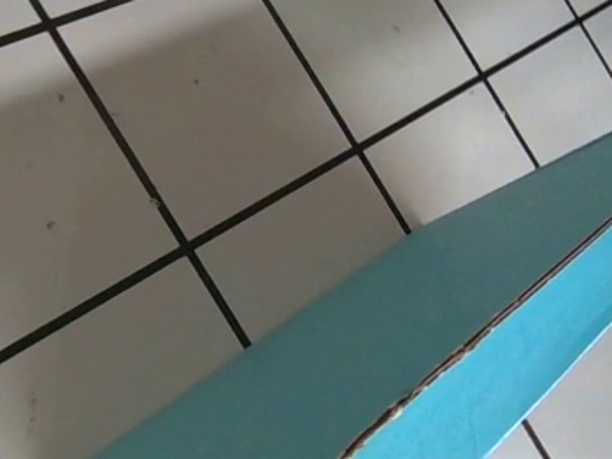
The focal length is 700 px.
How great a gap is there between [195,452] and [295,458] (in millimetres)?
46

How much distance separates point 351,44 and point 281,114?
60 mm

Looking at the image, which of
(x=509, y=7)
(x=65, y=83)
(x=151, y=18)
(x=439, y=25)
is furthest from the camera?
(x=509, y=7)

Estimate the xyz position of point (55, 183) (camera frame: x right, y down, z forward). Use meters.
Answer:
(-0.090, -0.017, 0.242)

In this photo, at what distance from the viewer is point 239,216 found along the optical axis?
0.914ft

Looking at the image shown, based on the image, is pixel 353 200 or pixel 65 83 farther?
pixel 353 200

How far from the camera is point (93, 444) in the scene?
22.0 cm

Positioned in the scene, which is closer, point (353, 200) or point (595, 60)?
point (353, 200)

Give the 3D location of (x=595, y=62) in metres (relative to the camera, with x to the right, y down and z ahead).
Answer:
(0.166, -0.096, 0.437)

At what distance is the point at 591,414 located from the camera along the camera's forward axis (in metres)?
0.347

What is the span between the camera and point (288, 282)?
280 mm

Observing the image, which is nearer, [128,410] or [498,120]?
[128,410]

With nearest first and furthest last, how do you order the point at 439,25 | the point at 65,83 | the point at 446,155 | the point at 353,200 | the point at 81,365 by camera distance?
the point at 81,365, the point at 65,83, the point at 353,200, the point at 446,155, the point at 439,25

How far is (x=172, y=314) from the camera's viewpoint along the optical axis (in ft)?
0.821

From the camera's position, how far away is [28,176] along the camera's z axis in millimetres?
238

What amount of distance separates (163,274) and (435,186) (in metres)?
0.147

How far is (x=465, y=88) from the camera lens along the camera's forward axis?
372 millimetres

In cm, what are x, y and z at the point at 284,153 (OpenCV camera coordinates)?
(-1.0, -3.2, 30.0)

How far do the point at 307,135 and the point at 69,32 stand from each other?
108 millimetres

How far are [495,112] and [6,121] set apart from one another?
0.246 m

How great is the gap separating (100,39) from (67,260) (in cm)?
9.2

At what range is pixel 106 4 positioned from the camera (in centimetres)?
27.7

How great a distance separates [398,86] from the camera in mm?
347
